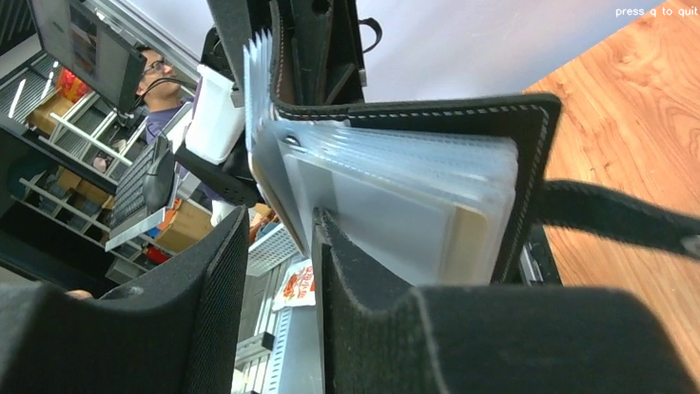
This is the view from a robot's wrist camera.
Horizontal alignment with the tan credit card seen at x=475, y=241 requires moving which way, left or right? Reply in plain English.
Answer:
From what I can see, right.
